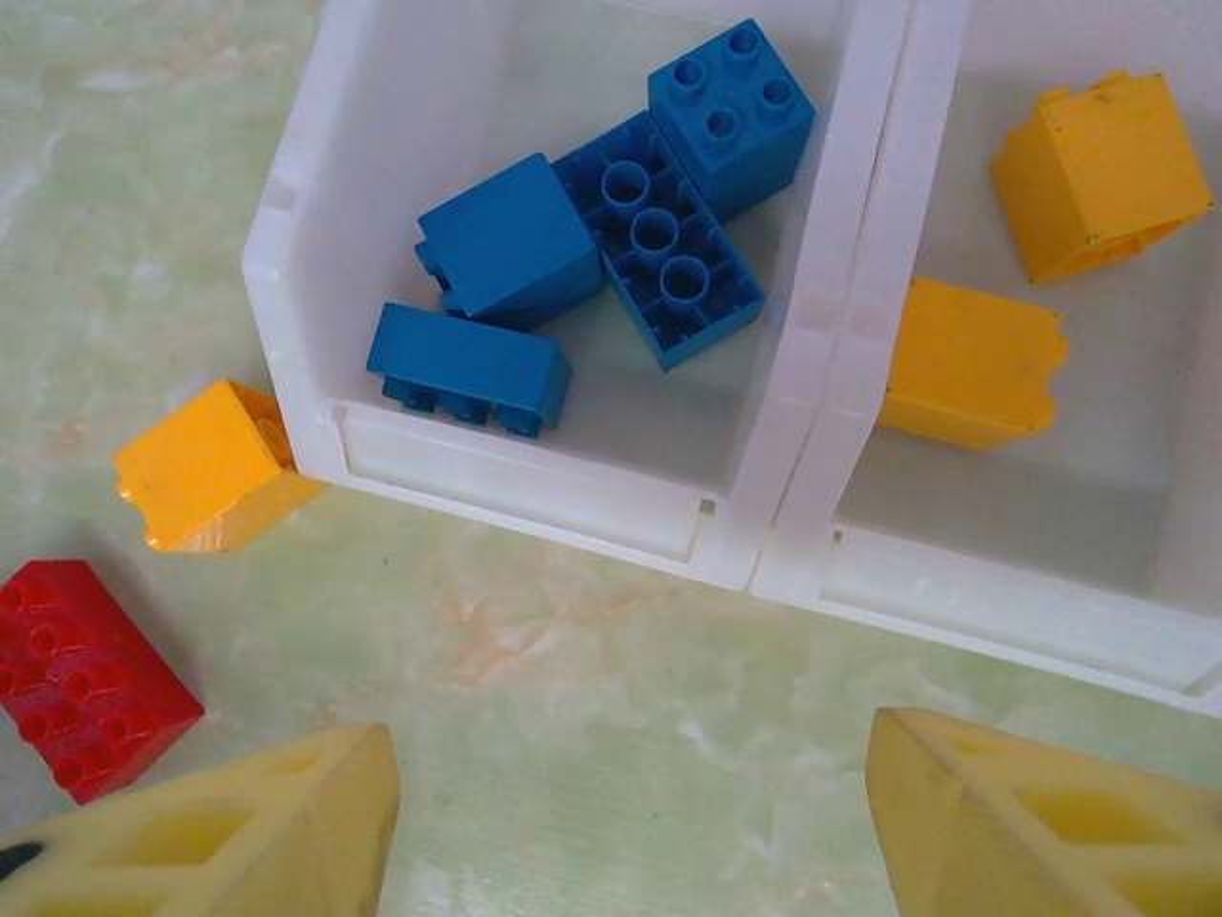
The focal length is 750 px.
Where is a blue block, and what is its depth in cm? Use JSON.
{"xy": [732, 109], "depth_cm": 18.8}
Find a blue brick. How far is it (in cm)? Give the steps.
Pixel: (472, 371)
Edges: (372, 348), (563, 394)
Size in pixels = √((563 - 372)² + (394 - 348)²) = 196 px
Actual size ≈ 5.2 cm
Distance = focal length × actual size / size in pixels = 750 × 5.2 / 196 = 19.9 cm
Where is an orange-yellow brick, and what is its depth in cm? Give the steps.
Pixel: (210, 476)
Edges: (172, 416), (256, 536)
Size in pixels = √((256 - 172)² + (536 - 416)²) = 146 px
Actual size ≈ 4.2 cm
Distance = focal length × actual size / size in pixels = 750 × 4.2 / 146 = 21.6 cm
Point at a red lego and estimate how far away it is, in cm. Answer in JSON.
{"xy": [90, 696], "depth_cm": 20.0}
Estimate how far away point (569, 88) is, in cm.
23.4
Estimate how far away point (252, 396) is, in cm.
20.9
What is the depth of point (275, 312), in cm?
15.9
